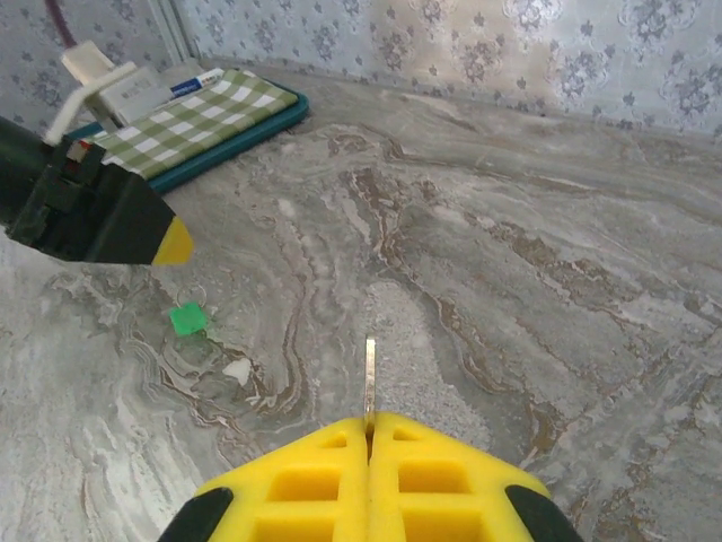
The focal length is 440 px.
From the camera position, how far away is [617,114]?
1.573 feet

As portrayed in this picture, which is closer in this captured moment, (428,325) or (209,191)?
(428,325)

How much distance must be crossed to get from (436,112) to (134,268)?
370mm

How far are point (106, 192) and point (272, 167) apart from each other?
0.788ft

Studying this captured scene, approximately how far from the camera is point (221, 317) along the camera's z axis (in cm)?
34.1

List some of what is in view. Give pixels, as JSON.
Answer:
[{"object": "keyring", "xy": [370, 379]}]

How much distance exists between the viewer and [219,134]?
52.2 centimetres

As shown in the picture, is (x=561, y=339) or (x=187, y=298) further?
(x=187, y=298)

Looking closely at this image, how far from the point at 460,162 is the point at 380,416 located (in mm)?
395

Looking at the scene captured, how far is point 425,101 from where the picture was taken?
54.4cm

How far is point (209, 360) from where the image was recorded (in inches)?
12.37

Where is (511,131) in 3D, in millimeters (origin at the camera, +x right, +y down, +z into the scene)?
(161, -152, 475)

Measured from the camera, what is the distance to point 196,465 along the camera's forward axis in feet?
0.86

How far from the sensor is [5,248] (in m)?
0.44

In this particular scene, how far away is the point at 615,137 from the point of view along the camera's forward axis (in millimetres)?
446

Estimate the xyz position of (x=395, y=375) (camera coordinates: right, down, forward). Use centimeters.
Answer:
(2.2, 6.8, 28.9)

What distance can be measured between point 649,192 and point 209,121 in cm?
49.4

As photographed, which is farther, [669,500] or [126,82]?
[126,82]
